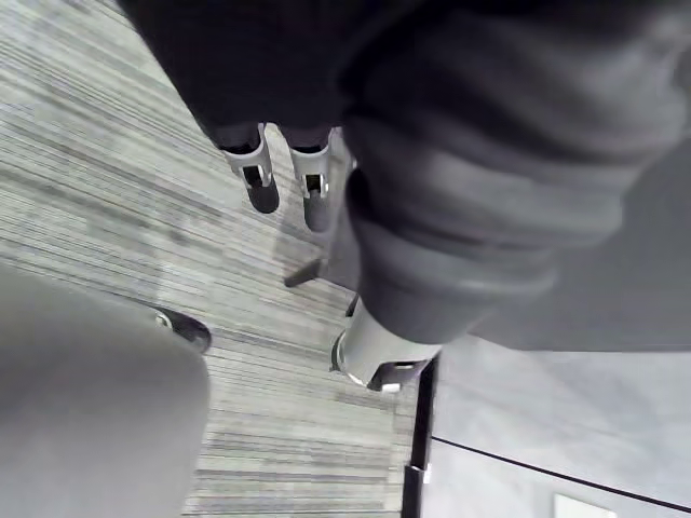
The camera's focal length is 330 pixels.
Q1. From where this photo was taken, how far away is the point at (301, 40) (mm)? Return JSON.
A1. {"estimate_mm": 56}

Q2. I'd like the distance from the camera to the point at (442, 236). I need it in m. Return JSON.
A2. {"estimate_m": 0.070}

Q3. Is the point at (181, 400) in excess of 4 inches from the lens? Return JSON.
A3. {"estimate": true}

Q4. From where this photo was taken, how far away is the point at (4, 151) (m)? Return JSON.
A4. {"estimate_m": 0.454}

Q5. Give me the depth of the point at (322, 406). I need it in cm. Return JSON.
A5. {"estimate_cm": 70.0}

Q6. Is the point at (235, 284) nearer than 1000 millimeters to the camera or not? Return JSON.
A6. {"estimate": true}

